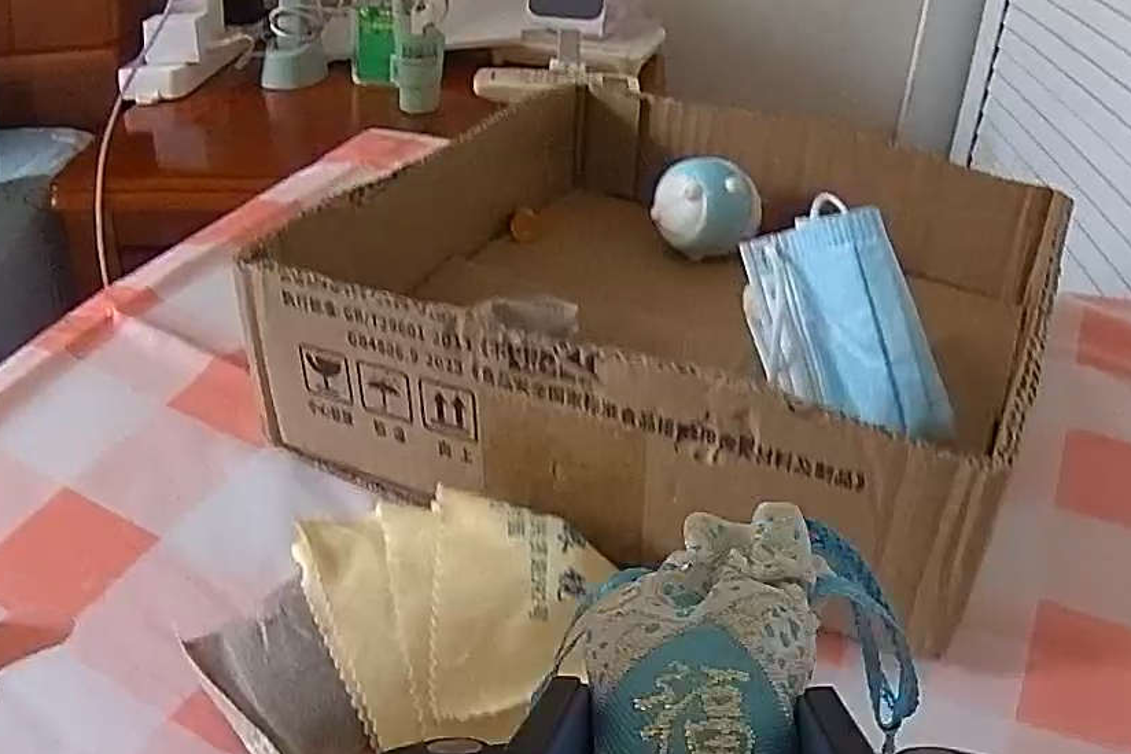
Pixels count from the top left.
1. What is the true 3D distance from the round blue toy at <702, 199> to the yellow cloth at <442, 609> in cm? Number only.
23.7
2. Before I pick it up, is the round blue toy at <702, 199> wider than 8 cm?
No
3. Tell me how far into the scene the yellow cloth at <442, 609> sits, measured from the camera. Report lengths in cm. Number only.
27.3
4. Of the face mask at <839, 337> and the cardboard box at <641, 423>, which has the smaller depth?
cardboard box
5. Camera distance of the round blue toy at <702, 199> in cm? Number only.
43.7
